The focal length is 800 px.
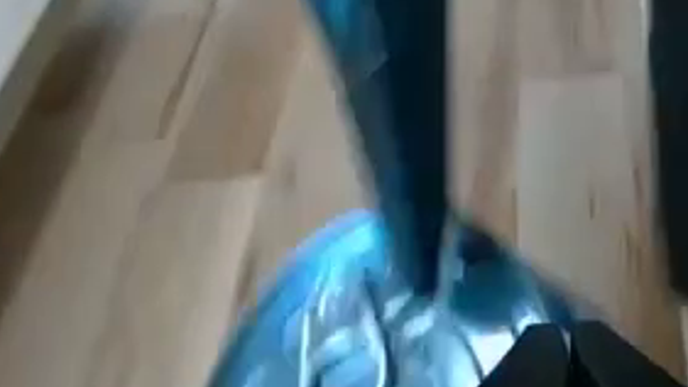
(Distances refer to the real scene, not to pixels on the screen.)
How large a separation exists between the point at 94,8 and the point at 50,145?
3.35 inches

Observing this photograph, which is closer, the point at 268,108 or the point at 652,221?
the point at 652,221

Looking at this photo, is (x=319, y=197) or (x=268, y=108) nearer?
(x=319, y=197)

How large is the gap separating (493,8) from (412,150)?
19.8 cm

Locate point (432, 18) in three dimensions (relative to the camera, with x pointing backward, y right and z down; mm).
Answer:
(-114, 13, -25)

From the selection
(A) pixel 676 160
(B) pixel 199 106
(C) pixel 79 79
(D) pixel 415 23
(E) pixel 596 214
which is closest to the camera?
(D) pixel 415 23

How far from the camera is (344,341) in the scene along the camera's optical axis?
13.3 centimetres

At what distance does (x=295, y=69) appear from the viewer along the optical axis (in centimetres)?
31.2

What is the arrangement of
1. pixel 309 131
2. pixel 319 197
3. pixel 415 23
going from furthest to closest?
pixel 309 131 > pixel 319 197 > pixel 415 23

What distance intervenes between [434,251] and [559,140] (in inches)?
5.50

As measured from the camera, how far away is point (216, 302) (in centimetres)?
25.1

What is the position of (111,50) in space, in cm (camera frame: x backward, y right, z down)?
(-35.8, -9.5, -5.9)

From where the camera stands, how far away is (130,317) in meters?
0.26

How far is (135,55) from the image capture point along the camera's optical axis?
1.149ft

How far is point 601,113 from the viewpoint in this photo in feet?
0.81

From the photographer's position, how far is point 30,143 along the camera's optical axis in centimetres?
33.3

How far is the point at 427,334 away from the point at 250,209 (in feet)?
0.50

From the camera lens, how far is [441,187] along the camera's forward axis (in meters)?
0.12

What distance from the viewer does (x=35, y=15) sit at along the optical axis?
0.30 meters

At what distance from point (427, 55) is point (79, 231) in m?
0.21

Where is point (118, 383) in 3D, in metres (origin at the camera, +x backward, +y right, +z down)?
(-0.245, -0.064, 0.055)

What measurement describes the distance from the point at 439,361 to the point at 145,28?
275 mm

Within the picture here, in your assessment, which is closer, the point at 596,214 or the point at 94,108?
the point at 596,214
